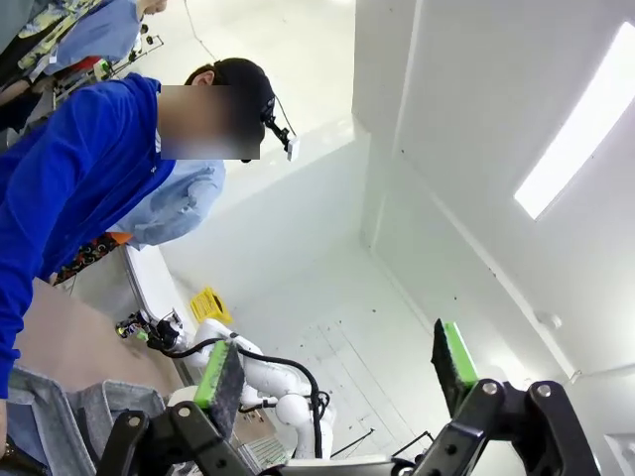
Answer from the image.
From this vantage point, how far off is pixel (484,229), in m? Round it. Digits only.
2.1

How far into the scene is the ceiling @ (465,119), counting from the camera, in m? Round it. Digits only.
1.7

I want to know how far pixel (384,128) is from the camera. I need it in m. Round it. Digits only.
2.4

